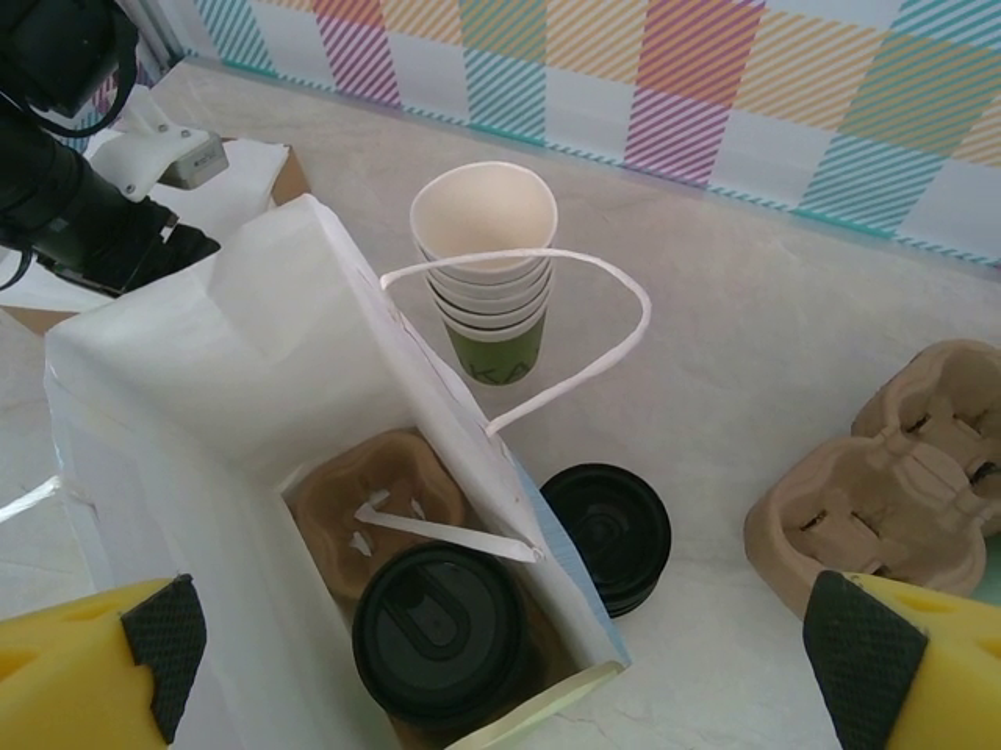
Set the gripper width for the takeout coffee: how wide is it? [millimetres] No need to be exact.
85
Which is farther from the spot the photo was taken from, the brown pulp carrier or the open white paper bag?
brown pulp carrier
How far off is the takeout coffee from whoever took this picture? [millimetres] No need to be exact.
300
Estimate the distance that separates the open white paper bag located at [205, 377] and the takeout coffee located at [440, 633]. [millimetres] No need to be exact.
168
